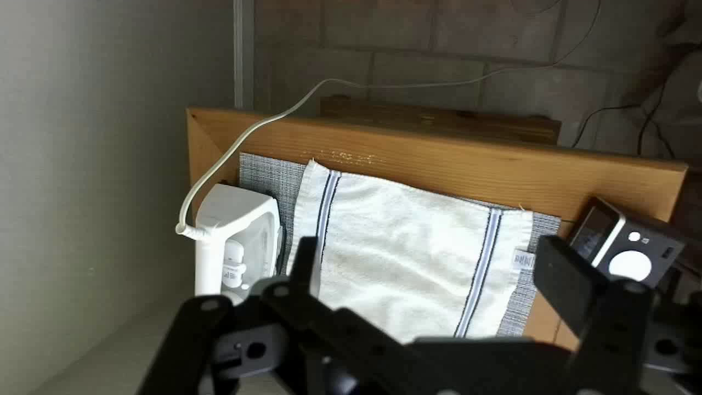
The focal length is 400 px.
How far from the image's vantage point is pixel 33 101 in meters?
0.64

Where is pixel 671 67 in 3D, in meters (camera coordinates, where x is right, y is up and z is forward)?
(0.715, 0.299, 0.907)

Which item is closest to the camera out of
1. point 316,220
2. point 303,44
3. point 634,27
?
point 316,220

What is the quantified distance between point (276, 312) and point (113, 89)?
0.83 metres

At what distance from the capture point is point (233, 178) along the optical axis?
605 mm

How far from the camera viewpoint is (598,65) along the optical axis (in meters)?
0.95

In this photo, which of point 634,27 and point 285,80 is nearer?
point 634,27

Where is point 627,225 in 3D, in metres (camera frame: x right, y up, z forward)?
(0.285, -0.027, 0.420)

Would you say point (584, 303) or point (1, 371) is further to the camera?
point (1, 371)

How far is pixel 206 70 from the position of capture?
3.275ft

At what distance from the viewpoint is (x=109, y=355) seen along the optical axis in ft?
2.76

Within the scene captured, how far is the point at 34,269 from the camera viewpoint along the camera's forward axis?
0.70 meters

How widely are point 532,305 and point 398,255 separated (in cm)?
19.1

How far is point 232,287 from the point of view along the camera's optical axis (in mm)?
593

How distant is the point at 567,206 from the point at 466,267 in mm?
148

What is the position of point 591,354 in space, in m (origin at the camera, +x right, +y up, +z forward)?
(0.048, -0.031, 0.081)

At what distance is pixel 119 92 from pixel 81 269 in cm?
35.3

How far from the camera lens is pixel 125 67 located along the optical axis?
0.78 m

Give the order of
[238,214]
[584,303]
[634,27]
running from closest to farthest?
[584,303]
[238,214]
[634,27]

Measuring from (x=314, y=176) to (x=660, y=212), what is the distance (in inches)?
16.68

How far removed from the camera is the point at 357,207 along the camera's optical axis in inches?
21.95

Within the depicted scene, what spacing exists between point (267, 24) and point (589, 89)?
0.85 metres

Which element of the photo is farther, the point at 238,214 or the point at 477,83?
the point at 477,83
